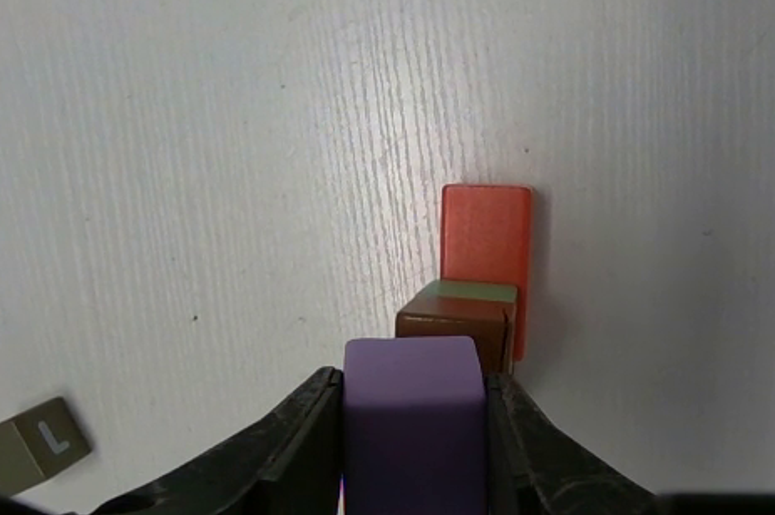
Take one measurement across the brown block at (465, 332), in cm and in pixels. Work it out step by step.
True span ~ 3.0 cm
Endpoints: (395, 322), (513, 340)
Span in pixels = sqrt((513 - 395)**2 + (340 - 322)**2) = 119 px
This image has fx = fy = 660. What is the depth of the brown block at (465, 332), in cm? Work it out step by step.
Depth = focal length * true span / span in pixels = 660 * 3.0 / 119 = 16.6 cm
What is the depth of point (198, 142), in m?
0.257
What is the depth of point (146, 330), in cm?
27.6
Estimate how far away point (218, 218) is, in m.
0.262
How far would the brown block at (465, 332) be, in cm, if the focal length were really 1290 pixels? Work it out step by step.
Depth = focal length * true span / span in pixels = 1290 * 3.0 / 119 = 32.5 cm
